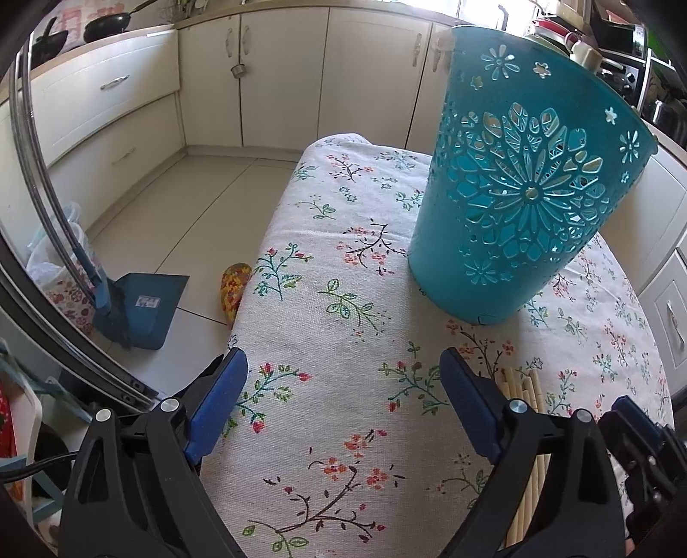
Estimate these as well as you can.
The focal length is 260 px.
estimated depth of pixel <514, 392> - 126 millimetres
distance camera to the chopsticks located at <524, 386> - 130 millimetres
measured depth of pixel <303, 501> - 83 millimetres
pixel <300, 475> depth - 92 millimetres
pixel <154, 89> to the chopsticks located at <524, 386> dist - 1392 millimetres
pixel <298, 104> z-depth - 896 millimetres
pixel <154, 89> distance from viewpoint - 689 millimetres
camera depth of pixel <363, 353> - 137 millimetres
